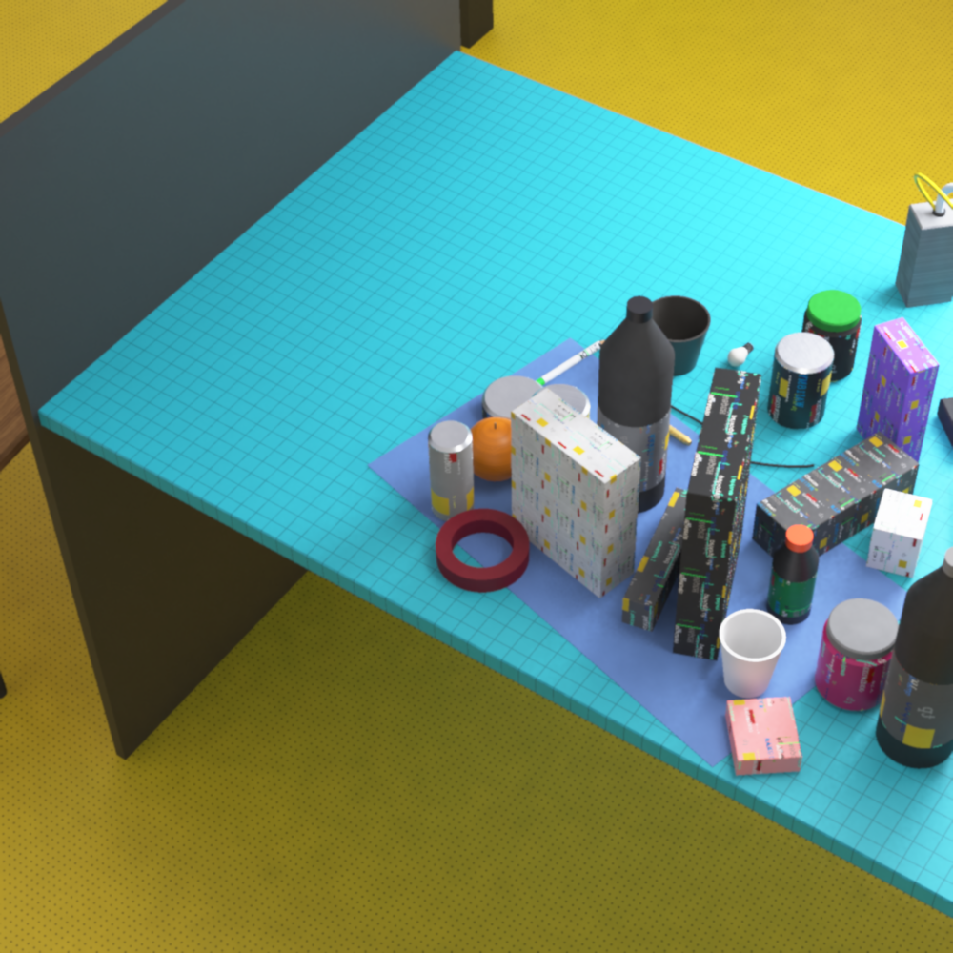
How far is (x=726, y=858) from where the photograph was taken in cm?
300.1

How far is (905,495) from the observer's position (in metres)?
2.33

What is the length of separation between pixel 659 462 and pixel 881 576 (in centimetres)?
29.8

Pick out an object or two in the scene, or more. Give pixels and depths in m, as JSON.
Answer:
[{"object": "pen", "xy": [570, 363], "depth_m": 2.589}, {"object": "can", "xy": [800, 380], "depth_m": 2.442}]

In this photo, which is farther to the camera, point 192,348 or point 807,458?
point 192,348

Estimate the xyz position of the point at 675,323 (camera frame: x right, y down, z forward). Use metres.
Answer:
(0.265, -0.204, 2.601)

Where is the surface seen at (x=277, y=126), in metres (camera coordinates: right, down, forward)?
(-0.281, -0.496, 2.758)

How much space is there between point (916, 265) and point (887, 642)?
0.67 meters

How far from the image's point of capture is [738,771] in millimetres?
2150

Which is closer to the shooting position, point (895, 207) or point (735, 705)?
point (735, 705)

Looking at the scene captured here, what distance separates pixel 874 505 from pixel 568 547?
0.38 meters

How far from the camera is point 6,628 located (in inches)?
131.30

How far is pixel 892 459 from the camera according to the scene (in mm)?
2382

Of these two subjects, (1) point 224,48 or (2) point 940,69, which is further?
(2) point 940,69

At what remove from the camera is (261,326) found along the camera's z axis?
2665 millimetres

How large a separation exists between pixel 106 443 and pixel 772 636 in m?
0.90

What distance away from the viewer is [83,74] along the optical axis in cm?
236.6

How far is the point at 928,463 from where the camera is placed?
8.095ft
